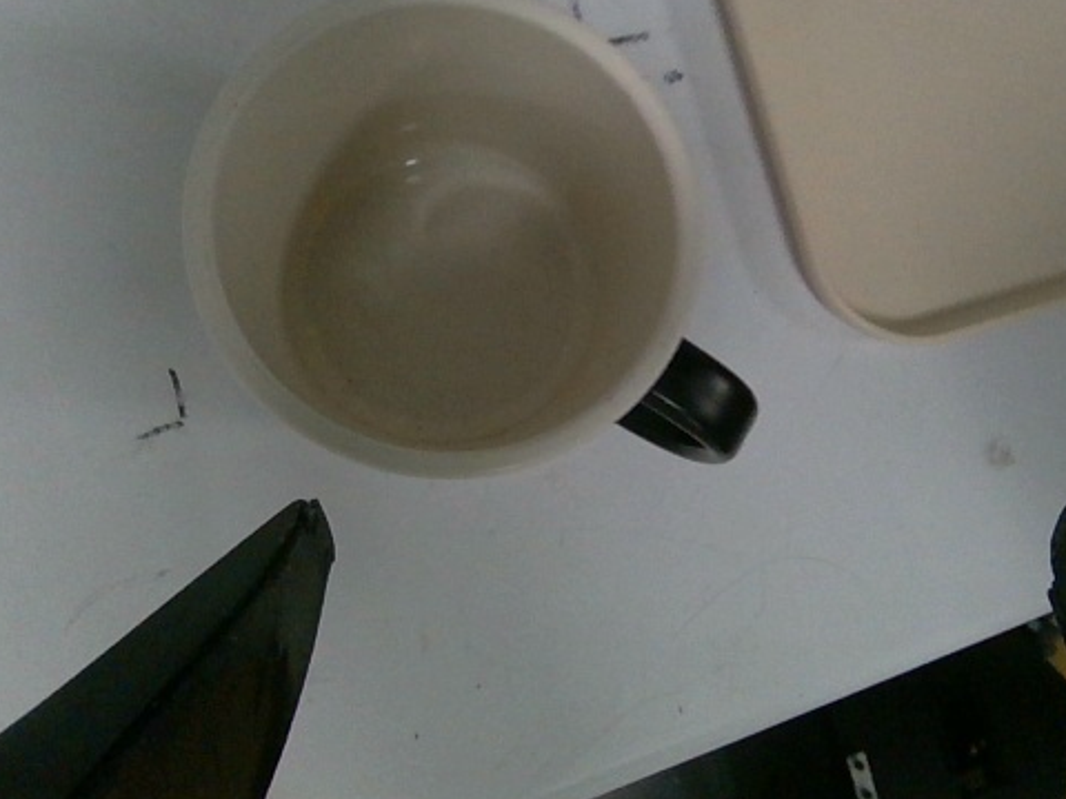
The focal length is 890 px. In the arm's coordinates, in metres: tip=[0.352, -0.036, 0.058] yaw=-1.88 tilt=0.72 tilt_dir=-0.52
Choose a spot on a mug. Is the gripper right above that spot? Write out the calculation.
Mug: pixel (443, 225)
Going straight down, the gripper lands at: (516, 488)
Offset right in the picture ≈ -0.024 m
Offset up in the picture ≈ 0.072 m
Picture right, in the arm's axes = (cos(yaw), sin(yaw)) = (cos(-1.88), sin(-1.88)) = (-0.304, -0.953)
Picture up, in the arm's axes = (-sin(yaw), cos(yaw)) = (0.953, -0.304)
Move = offset right × picture right + offset up × picture up = -0.024 × (-0.304, -0.953) + 0.072 × (0.953, -0.304) = (0.076, 0.001) m
Target = tip + move = (0.352, -0.036) + (0.076, 0.001) = (0.428, -0.035) m
Distance to move = √(0.076² + 0.001²) = 0.076 m
Lined up (within 0.02 m)? 0.076 ≥ 0.02, so no
